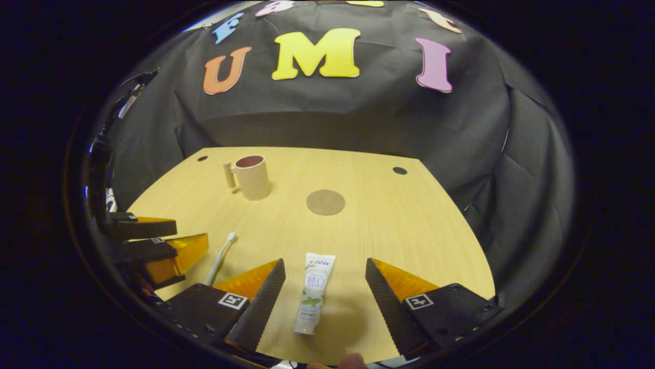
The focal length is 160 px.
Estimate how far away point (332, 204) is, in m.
0.36
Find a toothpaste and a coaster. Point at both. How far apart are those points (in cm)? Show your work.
Toothpaste: at (319, 263), depth ≈ 22.1 cm
Coaster: at (326, 201), depth ≈ 36.3 cm
Gap in the image plane ≈ 9.3 cm
Depth gap = 36.3 − 22.1 = 14.2 cm
Distance = √(gap in the image plane² + depth gap²) = √(9.3² + 14.2²) = 17.0 cm
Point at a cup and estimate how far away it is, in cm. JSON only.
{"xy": [248, 168], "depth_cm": 30.4}
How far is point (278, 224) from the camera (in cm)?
29.8
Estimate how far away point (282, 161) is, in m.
0.52
